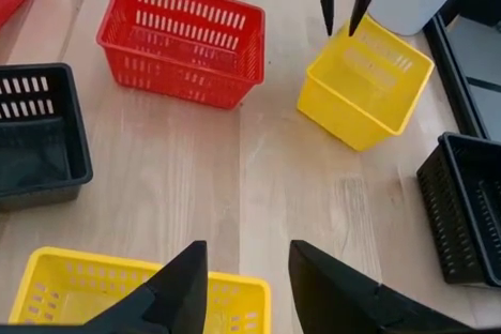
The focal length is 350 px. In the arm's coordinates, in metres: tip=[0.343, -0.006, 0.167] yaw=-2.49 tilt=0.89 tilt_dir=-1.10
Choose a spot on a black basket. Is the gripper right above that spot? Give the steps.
Black basket: at (487, 198)
Where the gripper would land: (176, 332)
Offset right in the image ≈ 0.337 m
Offset up in the image ≈ 0.150 m
Image right, in the arm's axes = (cos(yaw), sin(yaw)) = (cos(-2.49), sin(-2.49)) = (-0.795, -0.606)
Image up, in the arm's axes = (-sin(yaw), cos(yaw)) = (0.606, -0.795)
Move = offset right × image right + offset up × image up = 0.337 × (-0.795, -0.606) + 0.150 × (0.606, -0.795) = (-0.177, -0.323) m
Goal = tip + move = (0.343, -0.006) + (-0.177, -0.323) = (0.166, -0.329) m
Distance to move = √((-0.177)² + (-0.323)²) = 0.368 m
Lined up (within 0.02 m)? 0.368 ≥ 0.02, so no
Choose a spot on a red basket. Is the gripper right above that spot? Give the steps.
Red basket: at (183, 46)
Where the gripper would land: (176, 332)
Offset right in the image ≈ -0.011 m, after correcting for the viewing angle (in raw pixels, the point is right of the landing spot)
Offset up in the image ≈ 0.297 m
Image right, in the arm's axes = (cos(yaw), sin(yaw)) = (cos(-2.49), sin(-2.49)) = (-0.795, -0.606)
Image up, in the arm's axes = (-sin(yaw), cos(yaw)) = (0.606, -0.795)
Move = offset right × image right + offset up × image up = -0.011 × (-0.795, -0.606) + 0.297 × (0.606, -0.795) = (0.189, -0.229) m
Goal = tip + move = (0.343, -0.006) + (0.189, -0.229) = (0.532, -0.235) m
Distance to move = √(0.189² + (-0.229)²) = 0.297 m
Lined up (within 0.02 m)? 0.297 ≥ 0.02, so no
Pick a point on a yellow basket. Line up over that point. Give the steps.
Yellow basket: at (368, 73)
Where the gripper would land: (176, 332)
Offset right in the image ≈ 0.223 m
Offset up in the image ≈ 0.314 m
Image right, in the arm's axes = (cos(yaw), sin(yaw)) = (cos(-2.49), sin(-2.49)) = (-0.795, -0.606)
Image up, in the arm's axes = (-sin(yaw), cos(yaw)) = (0.606, -0.795)
Move = offset right × image right + offset up × image up = 0.223 × (-0.795, -0.606) + 0.314 × (0.606, -0.795) = (0.013, -0.385) m
Goal = tip + move = (0.343, -0.006) + (0.013, -0.385) = (0.356, -0.391) m
Distance to move = √(0.013² + (-0.385)²) = 0.385 m
Lined up before the move (within 0.02 m)? 0.385 ≥ 0.02, so no
